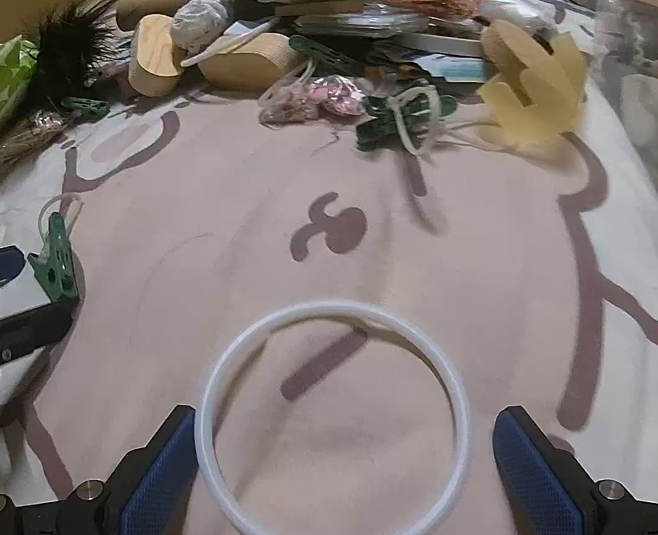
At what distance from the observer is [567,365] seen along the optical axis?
0.108 metres

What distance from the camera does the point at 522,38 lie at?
0.636 feet

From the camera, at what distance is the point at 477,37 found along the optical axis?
22.8 centimetres

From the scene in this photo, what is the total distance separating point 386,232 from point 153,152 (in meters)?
0.158

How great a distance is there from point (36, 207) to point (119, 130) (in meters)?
0.085

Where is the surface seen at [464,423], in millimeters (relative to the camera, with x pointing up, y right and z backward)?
(-46, 40, -101)

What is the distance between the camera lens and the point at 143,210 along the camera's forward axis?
17.7 cm

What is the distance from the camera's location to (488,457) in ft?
0.308

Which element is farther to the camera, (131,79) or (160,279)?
(131,79)

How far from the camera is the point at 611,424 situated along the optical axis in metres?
0.092

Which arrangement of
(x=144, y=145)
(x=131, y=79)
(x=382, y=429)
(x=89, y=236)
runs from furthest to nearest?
(x=131, y=79) → (x=144, y=145) → (x=89, y=236) → (x=382, y=429)

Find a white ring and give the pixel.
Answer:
[334, 431]

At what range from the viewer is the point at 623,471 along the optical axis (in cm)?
8.2

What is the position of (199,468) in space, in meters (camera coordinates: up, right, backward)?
(-0.059, -0.040, -0.098)

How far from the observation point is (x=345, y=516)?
88 millimetres

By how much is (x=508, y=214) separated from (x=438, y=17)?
17.6 centimetres

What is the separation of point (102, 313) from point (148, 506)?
97 mm

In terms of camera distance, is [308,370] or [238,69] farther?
[238,69]
